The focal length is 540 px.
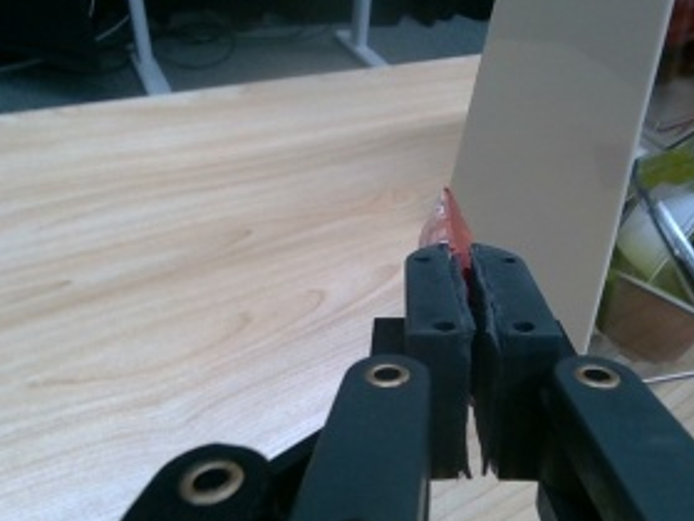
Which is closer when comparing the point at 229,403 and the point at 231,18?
the point at 229,403

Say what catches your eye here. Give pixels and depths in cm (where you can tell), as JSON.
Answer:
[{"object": "box", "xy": [568, 122], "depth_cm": 21.7}, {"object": "red sachet", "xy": [452, 227]}]

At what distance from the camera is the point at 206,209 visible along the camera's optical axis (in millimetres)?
344

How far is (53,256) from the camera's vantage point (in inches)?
12.05

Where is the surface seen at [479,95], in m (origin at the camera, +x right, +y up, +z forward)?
(0.066, 0.082, 0.262)

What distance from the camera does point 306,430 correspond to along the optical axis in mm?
246

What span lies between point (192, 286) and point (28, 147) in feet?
0.545

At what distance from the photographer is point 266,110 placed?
434 mm

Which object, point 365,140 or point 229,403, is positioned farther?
point 365,140

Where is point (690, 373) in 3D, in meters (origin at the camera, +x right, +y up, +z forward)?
(0.153, -0.051, 0.224)

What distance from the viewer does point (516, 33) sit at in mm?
227

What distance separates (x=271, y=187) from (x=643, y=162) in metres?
0.235

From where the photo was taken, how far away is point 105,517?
0.707 feet

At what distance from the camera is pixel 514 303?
0.084 meters

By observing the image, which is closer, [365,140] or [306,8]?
[365,140]

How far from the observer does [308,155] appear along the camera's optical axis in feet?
1.300

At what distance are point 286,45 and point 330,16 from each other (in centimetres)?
36.1

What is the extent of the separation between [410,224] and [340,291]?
76mm
